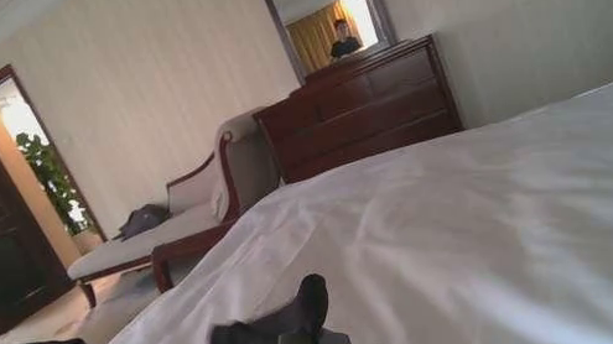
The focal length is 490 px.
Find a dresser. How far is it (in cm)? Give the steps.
Location: (380, 102)
Endpoints: (267, 137), (446, 81)
Span in the image = √((446 - 267)² + (137 - 81)²) = 188 px
Real span ≈ 113.2 cm
Depth = focal length · real span / span in the image = 490 · 113.2 / 188 = 295.0 cm
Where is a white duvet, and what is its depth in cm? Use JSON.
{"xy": [512, 251], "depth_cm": 56.7}
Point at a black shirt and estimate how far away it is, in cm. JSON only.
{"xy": [341, 47], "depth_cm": 317.1}
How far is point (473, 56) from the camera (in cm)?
297.8
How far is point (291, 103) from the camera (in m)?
2.993
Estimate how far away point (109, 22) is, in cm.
367.8
